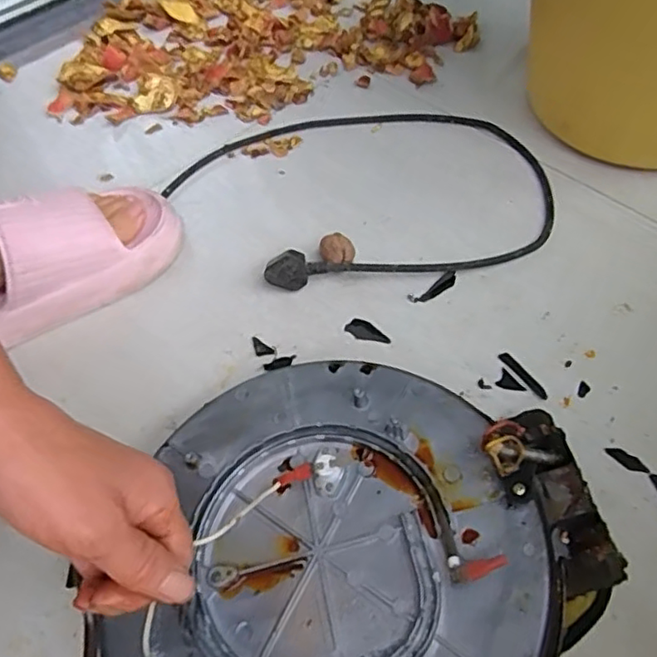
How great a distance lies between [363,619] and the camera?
1.144 ft

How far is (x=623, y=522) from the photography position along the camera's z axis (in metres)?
0.401

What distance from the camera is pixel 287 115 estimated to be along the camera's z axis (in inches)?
27.74

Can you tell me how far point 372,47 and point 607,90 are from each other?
0.314m

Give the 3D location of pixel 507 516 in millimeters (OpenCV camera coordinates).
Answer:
(106, 112, 366)

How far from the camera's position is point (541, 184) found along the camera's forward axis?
0.592 m

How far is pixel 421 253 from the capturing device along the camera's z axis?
56.0 cm

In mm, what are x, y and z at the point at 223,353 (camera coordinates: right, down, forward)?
(-85, 20, 519)

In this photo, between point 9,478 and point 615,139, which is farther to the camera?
point 615,139

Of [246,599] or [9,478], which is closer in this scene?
[9,478]

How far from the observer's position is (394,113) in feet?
2.247

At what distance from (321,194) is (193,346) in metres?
0.208

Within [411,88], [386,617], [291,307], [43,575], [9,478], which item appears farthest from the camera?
[411,88]

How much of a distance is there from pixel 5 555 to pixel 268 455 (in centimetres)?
19.7

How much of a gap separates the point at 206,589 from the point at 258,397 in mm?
129

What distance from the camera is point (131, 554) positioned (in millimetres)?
265

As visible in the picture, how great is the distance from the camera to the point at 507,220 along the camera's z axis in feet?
1.860

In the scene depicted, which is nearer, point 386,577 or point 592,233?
point 386,577

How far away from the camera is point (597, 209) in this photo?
58.0cm

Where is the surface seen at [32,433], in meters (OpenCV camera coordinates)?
(-0.116, 0.041, 0.254)

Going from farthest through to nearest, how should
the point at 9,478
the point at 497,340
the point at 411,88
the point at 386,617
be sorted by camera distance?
the point at 411,88 > the point at 497,340 > the point at 386,617 > the point at 9,478

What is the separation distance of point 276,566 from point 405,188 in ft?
1.274

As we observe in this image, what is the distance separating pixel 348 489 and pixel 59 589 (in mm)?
202
